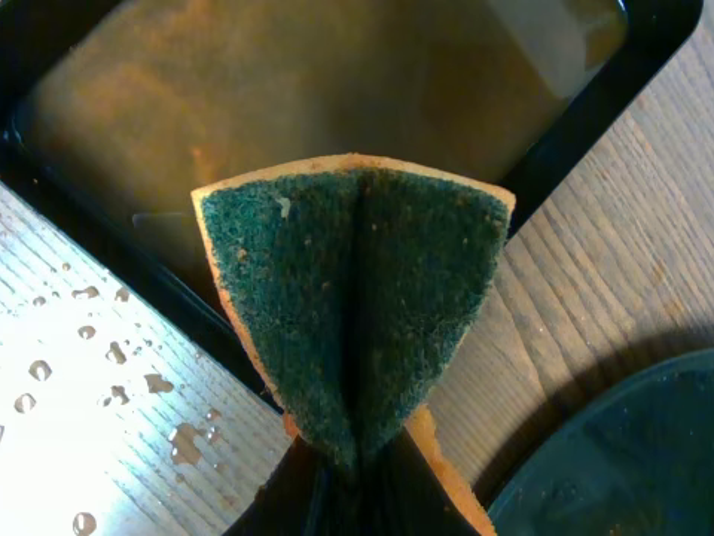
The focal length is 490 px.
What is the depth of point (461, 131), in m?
0.235
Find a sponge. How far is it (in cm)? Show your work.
Position in the image: (353, 238)
Edges: (241, 340), (494, 266)
Apparent span = sqrt((494 - 241)**2 + (340 - 266)**2) = 264 px
True span ~ 4.1 cm
Depth = focal length * true span / apparent span = 490 * 4.1 / 264 = 7.6 cm
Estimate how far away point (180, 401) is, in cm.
22.0
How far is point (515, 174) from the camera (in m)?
0.241
